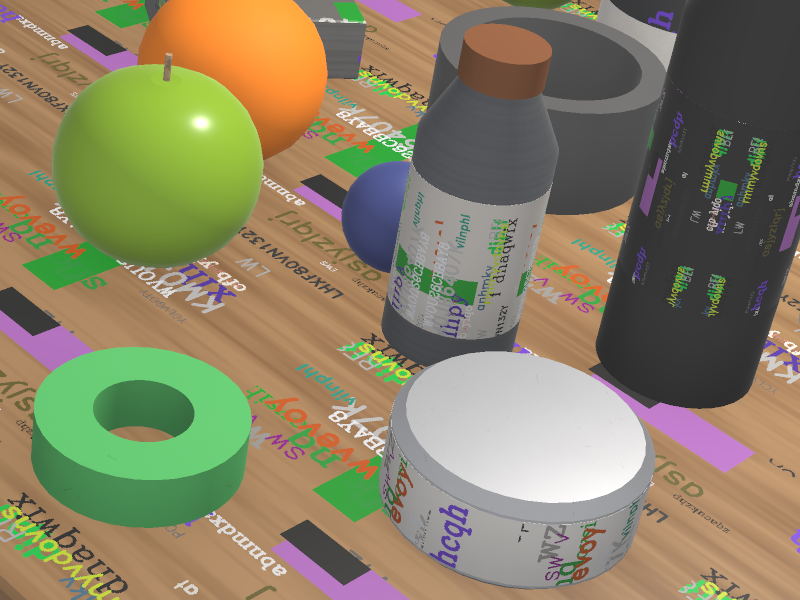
Q: Depth check: which is nearer the camera, the spot at x=791, y=384 or the can at x=515, y=470?
A: the can at x=515, y=470
Q: Depth to the spot at x=14, y=197, please.
A: 70.7 cm
Q: Which has the larger depth value, the spot at x=276, y=534 or the spot at x=662, y=382?
A: the spot at x=662, y=382
Q: the spot at x=49, y=139 vs the bottle at x=474, y=202, which is further away
A: the spot at x=49, y=139
Q: From where this photo was taken, how far away is the spot at x=9, y=439?
A: 58.6 cm
Q: depth from camera for the spot at x=468, y=110
A: 61.1 cm
Q: What's the distance between the spot at x=468, y=110 and the can at x=515, y=470?
A: 12.8 cm
